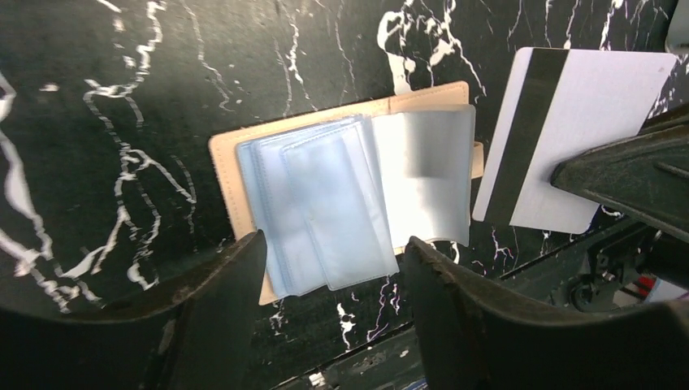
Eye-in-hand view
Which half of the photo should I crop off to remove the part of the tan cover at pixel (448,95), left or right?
right

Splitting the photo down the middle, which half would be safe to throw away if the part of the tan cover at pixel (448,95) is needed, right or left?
left

